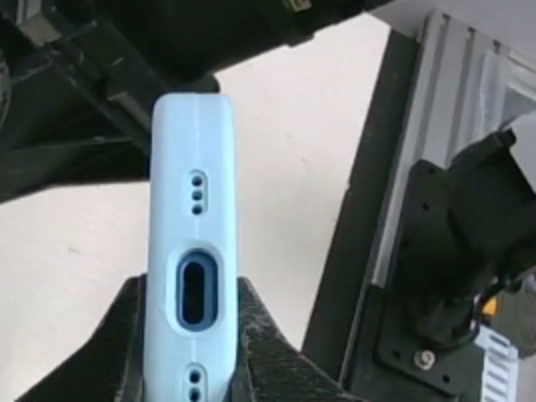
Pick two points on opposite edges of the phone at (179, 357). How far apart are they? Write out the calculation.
Physical size ≈ 1.2 cm
Edge pixels: (145, 357), (237, 357)
Apparent size = 237 - 145 = 92 px
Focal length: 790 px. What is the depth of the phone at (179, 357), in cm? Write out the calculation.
Distance = focal length · physical size / apparent size = 790 · 1.2 / 92 = 10.3 cm
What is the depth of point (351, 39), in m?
0.73
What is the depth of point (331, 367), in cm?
54.2
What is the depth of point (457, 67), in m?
0.76
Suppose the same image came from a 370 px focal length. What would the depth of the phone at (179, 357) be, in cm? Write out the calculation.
Distance = focal length · physical size / apparent size = 370 · 1.2 / 92 = 4.8 cm
